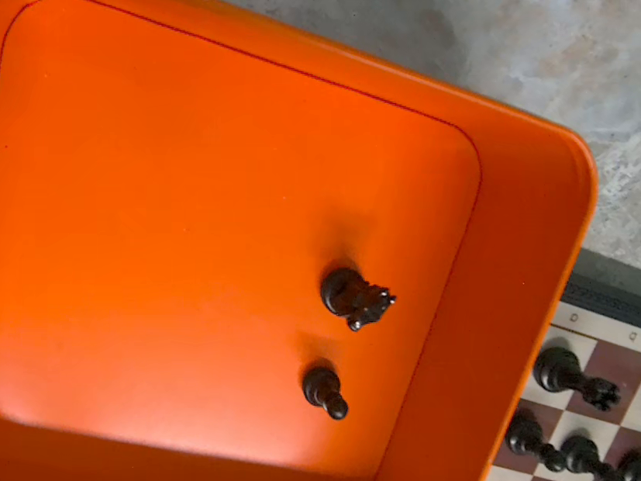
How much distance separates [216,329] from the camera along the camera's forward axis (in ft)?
0.660

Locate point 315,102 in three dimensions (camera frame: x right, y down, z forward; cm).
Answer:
(-0.4, -4.6, 20.0)

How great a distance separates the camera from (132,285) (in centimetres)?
18.7

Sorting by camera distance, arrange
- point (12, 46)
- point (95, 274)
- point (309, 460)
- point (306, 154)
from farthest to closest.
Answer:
point (309, 460)
point (306, 154)
point (95, 274)
point (12, 46)

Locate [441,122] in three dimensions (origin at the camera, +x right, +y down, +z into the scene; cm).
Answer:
(4.3, -4.1, 21.8)

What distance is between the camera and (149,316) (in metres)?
0.191

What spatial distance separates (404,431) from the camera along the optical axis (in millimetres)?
230

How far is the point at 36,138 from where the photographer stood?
0.167 meters

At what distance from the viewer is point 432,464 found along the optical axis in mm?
208

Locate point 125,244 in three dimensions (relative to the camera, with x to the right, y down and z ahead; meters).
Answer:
(-0.072, 0.001, 0.183)

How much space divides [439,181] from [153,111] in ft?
0.373

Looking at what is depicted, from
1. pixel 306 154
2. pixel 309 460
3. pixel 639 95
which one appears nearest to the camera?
pixel 306 154

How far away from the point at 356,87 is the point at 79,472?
0.174 meters

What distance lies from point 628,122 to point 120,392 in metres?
0.230

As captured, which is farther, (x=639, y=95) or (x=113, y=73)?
(x=639, y=95)

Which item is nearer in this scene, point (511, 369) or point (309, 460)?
point (511, 369)

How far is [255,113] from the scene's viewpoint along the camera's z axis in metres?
0.192

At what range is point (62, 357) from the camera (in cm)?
18.2

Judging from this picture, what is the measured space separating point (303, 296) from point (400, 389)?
0.061m

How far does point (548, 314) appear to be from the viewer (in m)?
0.179

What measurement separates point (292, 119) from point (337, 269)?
0.057 m

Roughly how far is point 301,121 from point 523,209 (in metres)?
0.082

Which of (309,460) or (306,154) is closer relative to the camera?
(306,154)
